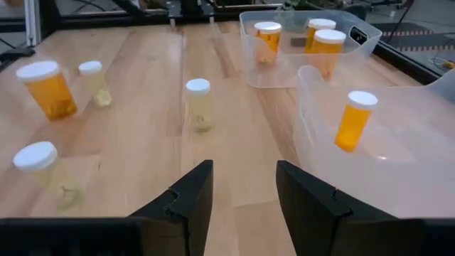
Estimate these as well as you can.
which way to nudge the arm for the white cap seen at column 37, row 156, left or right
Left, judging by the image.
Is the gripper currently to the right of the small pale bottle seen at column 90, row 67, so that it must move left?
Yes
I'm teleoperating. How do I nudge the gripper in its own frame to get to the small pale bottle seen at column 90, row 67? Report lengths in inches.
It's 7.3 in left, 1.0 in up and 8.2 in forward.
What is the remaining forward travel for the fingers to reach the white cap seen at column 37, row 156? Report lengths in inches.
2.3 in along the approach axis.
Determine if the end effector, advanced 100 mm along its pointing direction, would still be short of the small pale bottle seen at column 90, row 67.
Yes
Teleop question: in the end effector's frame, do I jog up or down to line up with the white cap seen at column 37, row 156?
To aim directly at the white cap seen at column 37, row 156, the end effector must shift, in its own frame, down.
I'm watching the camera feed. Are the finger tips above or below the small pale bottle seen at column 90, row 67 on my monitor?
In the frame, the finger tips are below the small pale bottle seen at column 90, row 67.
